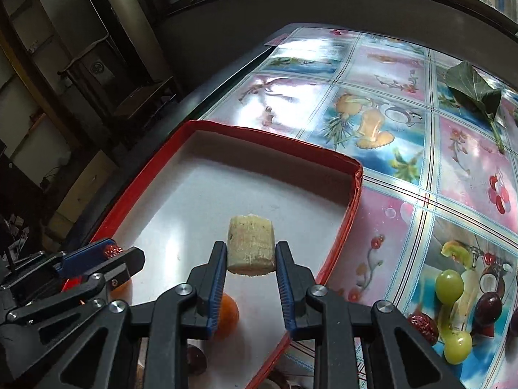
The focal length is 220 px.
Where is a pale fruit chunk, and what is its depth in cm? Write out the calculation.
Location: (251, 234)
Endpoints: (251, 214), (251, 275)
Size in pixels = 275 - 214 = 61 px
Real size: about 3.2 cm
Depth = focal length * real size / size in pixels = 220 * 3.2 / 61 = 11.5 cm
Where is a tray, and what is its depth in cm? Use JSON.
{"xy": [212, 172], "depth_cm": 22.8}
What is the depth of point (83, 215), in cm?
25.6
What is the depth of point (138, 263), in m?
0.139
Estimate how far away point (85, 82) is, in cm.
102.4
